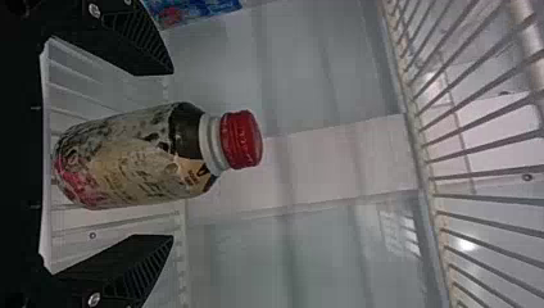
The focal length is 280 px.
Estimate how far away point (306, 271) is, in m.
0.322
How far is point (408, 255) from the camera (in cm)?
30.4
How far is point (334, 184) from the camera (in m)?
0.309
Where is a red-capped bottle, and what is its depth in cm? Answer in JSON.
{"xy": [127, 157], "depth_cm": 17.0}
